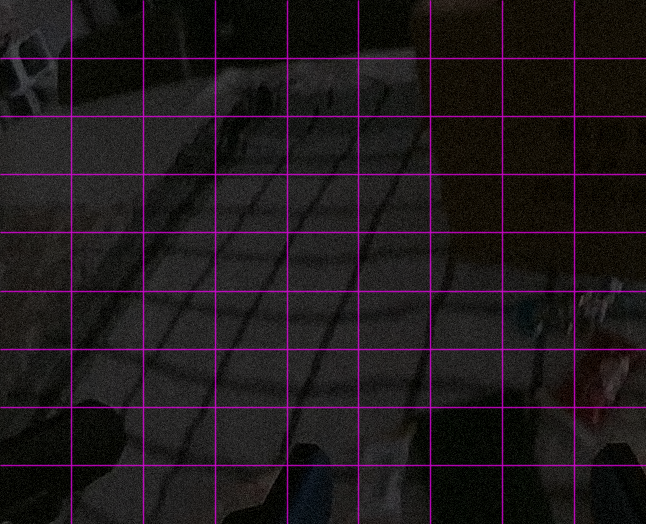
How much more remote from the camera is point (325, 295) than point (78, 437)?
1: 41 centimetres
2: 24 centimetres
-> 2
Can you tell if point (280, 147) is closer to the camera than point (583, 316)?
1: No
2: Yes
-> 1
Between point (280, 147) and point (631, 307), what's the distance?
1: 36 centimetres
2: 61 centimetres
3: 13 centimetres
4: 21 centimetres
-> 1
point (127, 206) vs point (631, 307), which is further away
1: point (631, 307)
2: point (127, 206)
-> 2
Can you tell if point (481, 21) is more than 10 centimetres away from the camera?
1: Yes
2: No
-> 1
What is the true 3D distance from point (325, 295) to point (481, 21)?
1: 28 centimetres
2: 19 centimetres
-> 2
